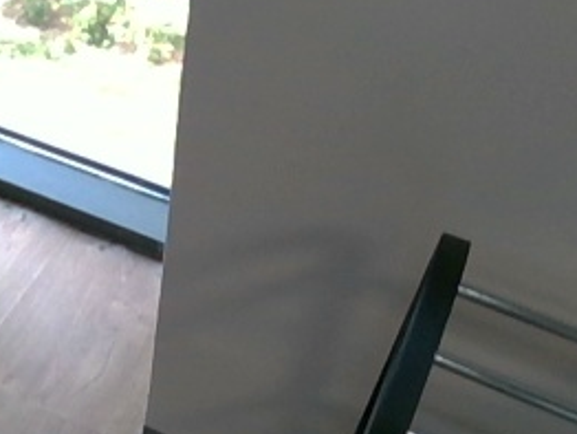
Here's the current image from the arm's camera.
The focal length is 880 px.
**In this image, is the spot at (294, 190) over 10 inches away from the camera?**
yep

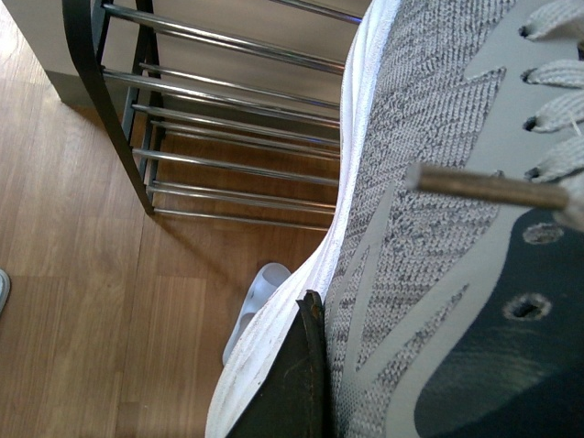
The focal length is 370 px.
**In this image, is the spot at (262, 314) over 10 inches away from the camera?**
nope

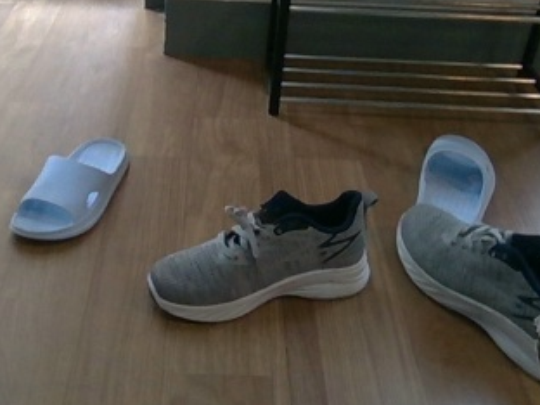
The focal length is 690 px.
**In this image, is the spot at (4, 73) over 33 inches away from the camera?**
yep

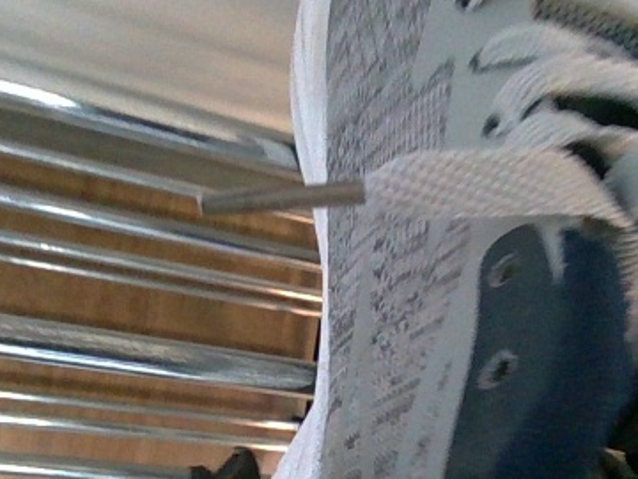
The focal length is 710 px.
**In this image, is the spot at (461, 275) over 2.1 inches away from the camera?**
yep

